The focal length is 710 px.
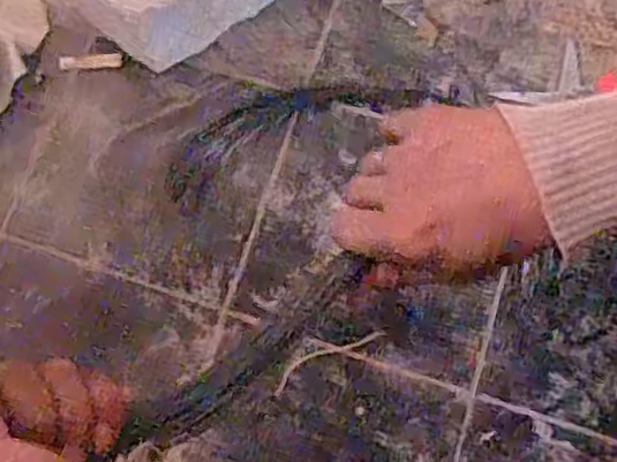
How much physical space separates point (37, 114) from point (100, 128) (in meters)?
0.057

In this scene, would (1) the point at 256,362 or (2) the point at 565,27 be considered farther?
(2) the point at 565,27

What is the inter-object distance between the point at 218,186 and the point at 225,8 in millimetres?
153

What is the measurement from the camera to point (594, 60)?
0.630 metres

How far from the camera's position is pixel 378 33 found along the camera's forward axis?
2.086 ft

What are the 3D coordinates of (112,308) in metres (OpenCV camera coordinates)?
(-0.156, 0.061, 0.558)

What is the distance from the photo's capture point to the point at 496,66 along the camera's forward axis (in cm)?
63.1

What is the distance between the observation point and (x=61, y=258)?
1.872ft

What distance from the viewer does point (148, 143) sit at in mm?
604

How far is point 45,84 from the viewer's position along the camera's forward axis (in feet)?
1.994

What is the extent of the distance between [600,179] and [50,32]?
47.2 centimetres

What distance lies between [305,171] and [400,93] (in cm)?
10.8

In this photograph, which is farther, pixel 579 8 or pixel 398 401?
pixel 579 8

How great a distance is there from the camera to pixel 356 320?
22.08 inches

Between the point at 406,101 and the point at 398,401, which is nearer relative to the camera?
the point at 398,401

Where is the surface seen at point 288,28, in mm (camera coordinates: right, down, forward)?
(-18, -180, 633)

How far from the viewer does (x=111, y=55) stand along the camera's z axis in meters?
0.615

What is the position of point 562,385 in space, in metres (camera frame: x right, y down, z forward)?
(0.190, 0.116, 0.553)

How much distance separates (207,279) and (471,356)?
21.3 cm

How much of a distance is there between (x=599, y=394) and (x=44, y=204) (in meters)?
0.462

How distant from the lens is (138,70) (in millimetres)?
615
